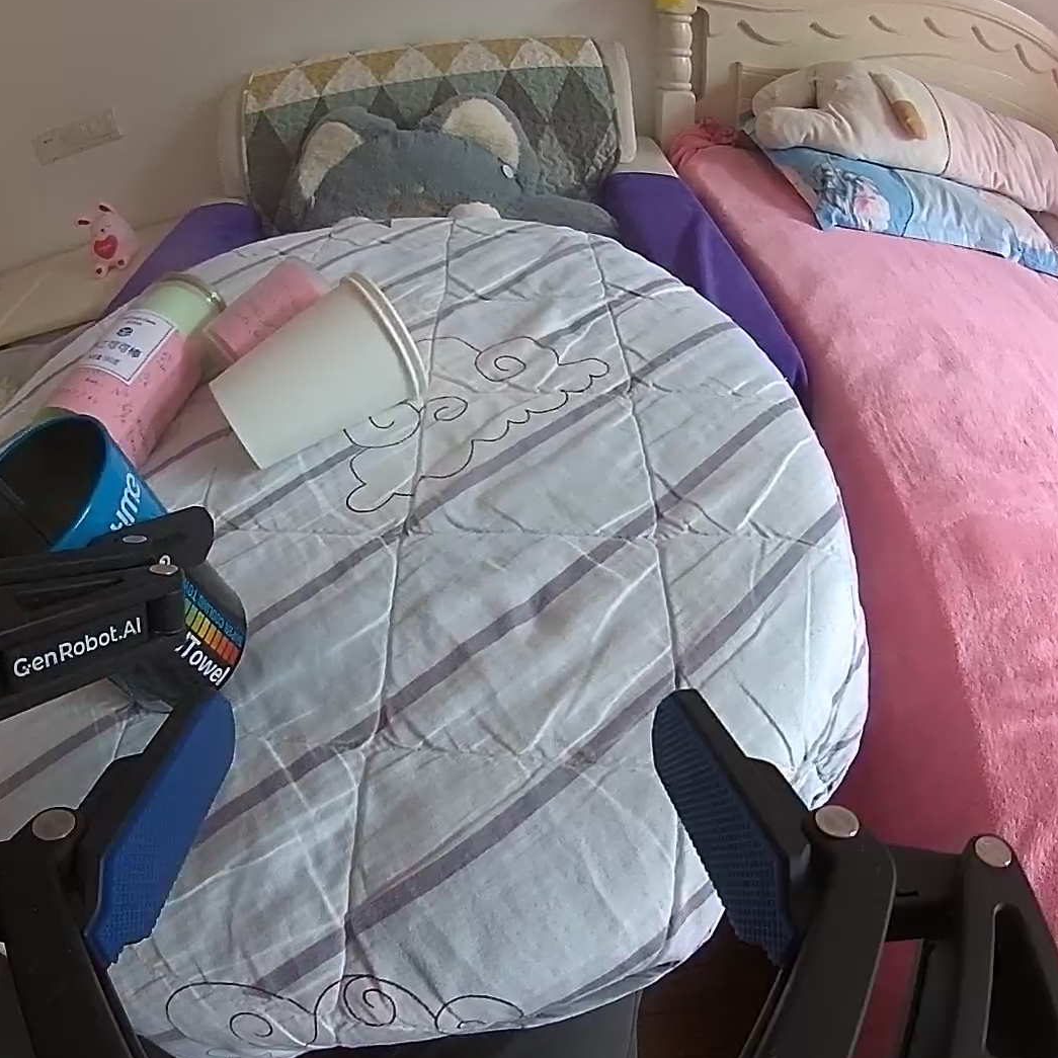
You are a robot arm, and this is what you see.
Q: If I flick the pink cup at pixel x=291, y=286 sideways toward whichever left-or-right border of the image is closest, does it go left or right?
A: left
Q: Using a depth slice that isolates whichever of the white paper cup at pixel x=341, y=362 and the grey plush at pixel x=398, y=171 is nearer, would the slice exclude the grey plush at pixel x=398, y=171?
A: yes
